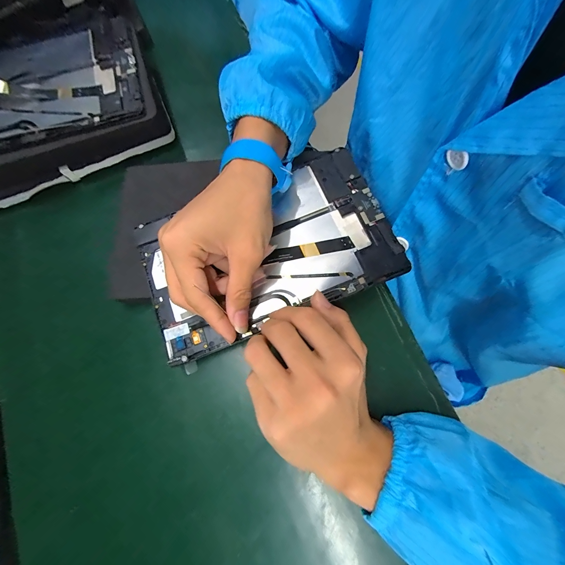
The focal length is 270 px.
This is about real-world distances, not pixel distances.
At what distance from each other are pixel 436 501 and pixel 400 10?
37.3cm

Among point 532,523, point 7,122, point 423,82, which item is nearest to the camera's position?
point 532,523

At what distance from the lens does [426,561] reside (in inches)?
6.71

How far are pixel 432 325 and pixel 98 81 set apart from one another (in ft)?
1.59

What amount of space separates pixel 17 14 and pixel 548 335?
1.975 feet

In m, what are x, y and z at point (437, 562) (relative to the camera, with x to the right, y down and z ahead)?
(0.096, 0.174, 0.168)

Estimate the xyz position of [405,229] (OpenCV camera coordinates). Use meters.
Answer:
(0.134, -0.058, 0.292)

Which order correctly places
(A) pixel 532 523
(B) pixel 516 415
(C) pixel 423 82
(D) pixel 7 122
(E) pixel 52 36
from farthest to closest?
(B) pixel 516 415 > (E) pixel 52 36 > (D) pixel 7 122 > (C) pixel 423 82 > (A) pixel 532 523

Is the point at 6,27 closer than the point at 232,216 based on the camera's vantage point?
No

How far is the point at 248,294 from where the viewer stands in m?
0.23

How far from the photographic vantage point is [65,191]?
32.7cm

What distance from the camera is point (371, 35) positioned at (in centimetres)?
24.7

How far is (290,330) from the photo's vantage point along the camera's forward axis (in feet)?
0.63

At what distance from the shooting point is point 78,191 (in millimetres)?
333

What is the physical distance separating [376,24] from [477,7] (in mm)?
82

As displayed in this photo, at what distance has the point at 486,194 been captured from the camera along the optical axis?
0.20 m

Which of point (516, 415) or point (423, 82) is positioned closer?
point (423, 82)

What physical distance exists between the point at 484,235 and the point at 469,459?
16.3 centimetres

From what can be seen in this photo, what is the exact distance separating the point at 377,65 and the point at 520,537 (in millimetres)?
377

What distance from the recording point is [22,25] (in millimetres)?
310

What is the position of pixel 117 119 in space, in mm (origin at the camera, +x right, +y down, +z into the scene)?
(-173, -170, 281)

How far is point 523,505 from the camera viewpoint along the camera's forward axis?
17.5 cm
